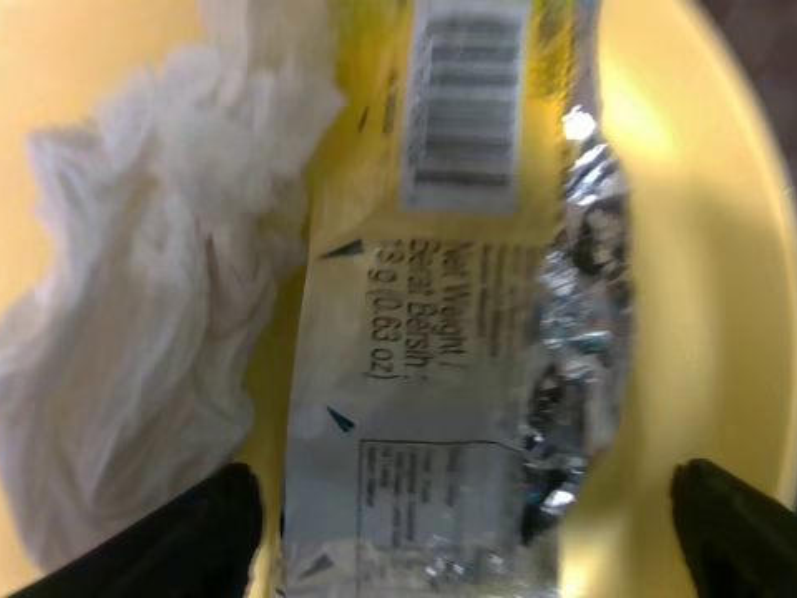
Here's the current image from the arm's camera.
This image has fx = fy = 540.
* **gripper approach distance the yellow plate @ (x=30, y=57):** 35 millimetres
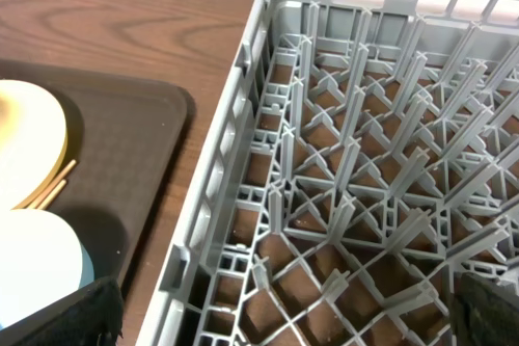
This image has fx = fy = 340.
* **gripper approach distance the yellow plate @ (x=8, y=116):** 300 millimetres
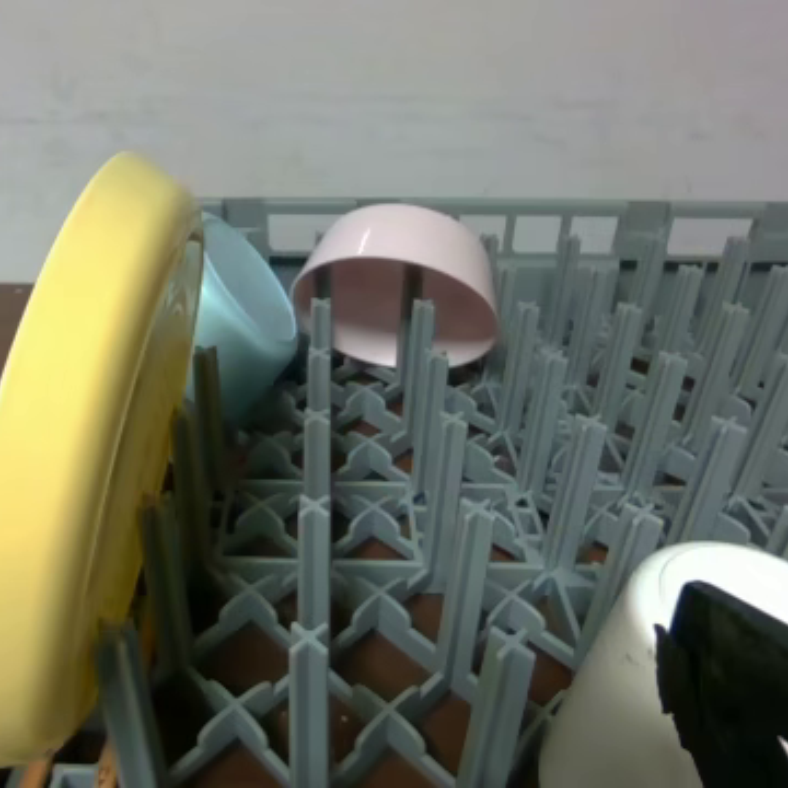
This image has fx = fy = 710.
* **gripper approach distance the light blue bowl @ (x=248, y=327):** 268 millimetres
